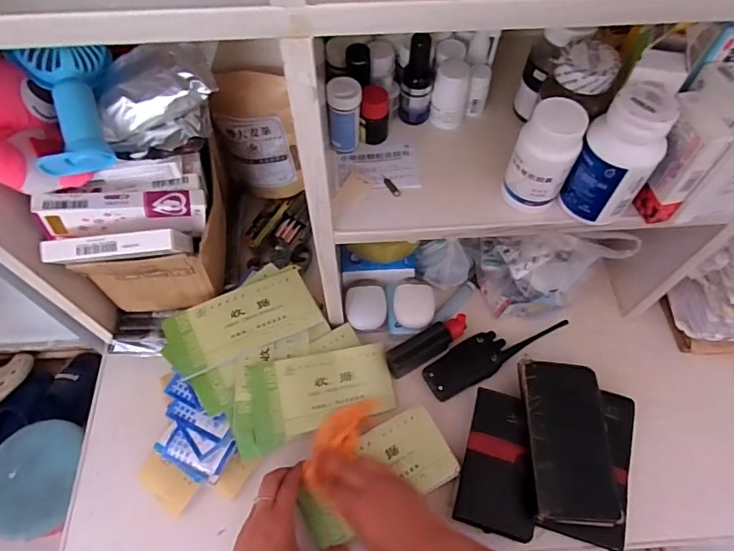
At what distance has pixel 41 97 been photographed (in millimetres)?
428

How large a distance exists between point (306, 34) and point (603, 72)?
9.98 inches

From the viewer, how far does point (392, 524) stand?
45.6 cm

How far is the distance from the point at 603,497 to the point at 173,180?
57.5 centimetres

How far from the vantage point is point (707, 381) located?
2.145 ft

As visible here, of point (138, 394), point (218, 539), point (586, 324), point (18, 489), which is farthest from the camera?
point (18, 489)

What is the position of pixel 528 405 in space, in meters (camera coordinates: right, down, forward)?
(0.188, 0.152, 0.558)

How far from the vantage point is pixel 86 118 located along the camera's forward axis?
1.433 ft

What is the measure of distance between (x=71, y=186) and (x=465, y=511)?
52.0 centimetres

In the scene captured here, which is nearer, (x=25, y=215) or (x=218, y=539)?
(x=25, y=215)

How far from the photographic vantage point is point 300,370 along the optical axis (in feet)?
1.885

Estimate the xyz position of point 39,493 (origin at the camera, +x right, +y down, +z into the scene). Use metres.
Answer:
(-0.714, 0.475, 1.061)

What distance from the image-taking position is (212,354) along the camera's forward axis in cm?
55.7

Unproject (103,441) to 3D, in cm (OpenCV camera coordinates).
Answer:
(-32.1, 20.2, 59.2)

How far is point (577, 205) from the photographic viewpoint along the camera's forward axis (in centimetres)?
43.7

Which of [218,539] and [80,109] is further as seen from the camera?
[218,539]

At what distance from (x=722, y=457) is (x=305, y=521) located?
22.68 inches

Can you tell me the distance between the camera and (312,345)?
0.597 meters

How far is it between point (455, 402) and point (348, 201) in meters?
0.292

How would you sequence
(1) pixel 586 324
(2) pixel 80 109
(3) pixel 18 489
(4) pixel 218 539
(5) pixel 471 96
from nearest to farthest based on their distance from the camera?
1. (2) pixel 80 109
2. (5) pixel 471 96
3. (4) pixel 218 539
4. (1) pixel 586 324
5. (3) pixel 18 489

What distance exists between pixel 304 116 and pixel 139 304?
0.397 meters

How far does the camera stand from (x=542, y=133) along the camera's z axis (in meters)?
0.389

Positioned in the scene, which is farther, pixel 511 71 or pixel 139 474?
pixel 139 474
